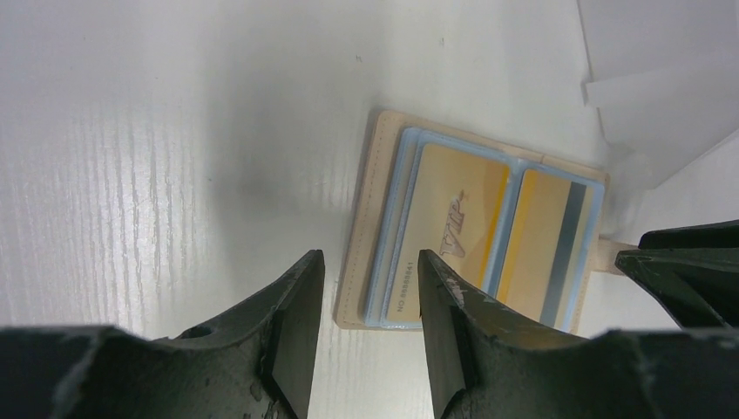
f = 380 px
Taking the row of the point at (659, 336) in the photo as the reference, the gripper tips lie above it.
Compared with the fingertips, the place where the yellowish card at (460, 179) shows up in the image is higher.
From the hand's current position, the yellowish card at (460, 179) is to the right.
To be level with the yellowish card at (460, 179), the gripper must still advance 54mm.
